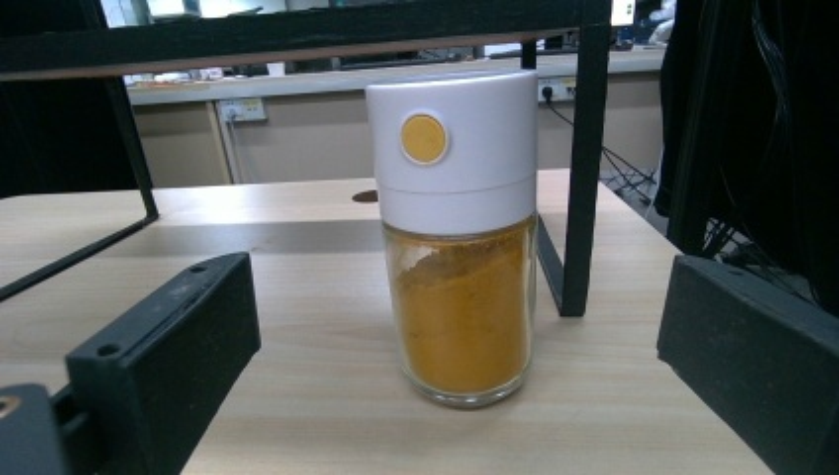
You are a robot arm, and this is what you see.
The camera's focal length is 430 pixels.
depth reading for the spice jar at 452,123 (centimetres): 12.2
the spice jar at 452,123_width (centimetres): 5.2
